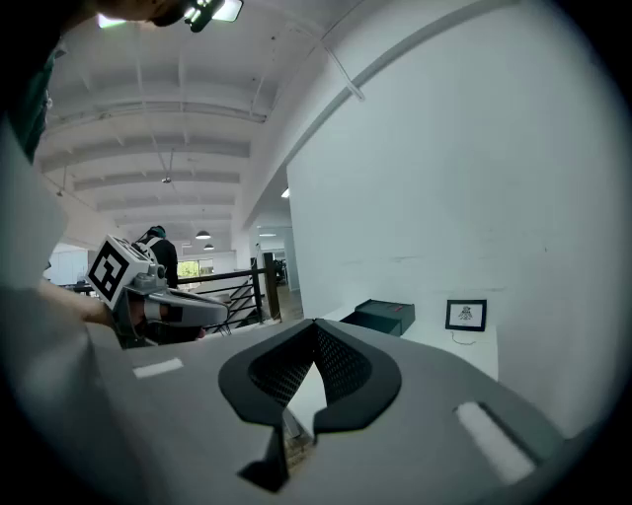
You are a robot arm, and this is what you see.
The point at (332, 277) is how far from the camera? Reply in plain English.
Seen from the camera, the point at (332, 277) lies at a depth of 38.8 inches.
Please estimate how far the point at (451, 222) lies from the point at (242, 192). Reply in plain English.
The vector from the point at (451, 222) to the point at (242, 192) has a length of 149.2 inches.
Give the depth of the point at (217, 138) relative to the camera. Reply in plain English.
The distance from the camera to the point at (217, 138) comes out to 84.0 inches.
